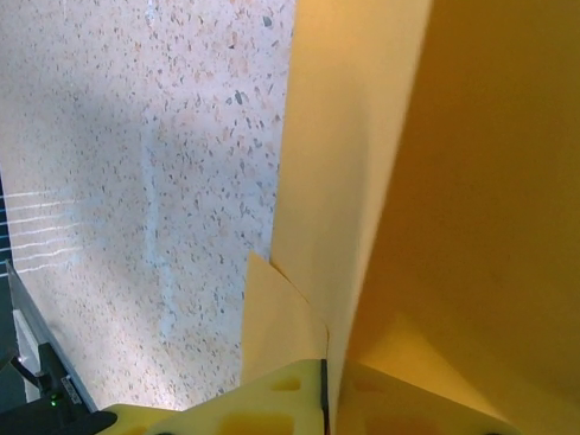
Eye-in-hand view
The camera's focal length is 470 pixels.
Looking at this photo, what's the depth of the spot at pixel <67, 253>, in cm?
37.2 cm
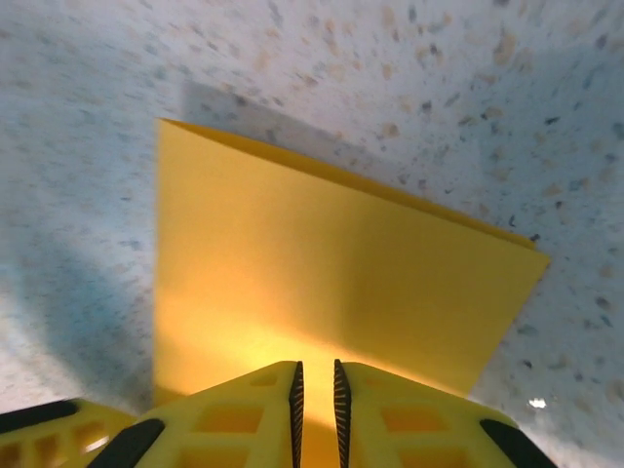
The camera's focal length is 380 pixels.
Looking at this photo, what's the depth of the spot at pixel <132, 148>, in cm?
12.2 cm
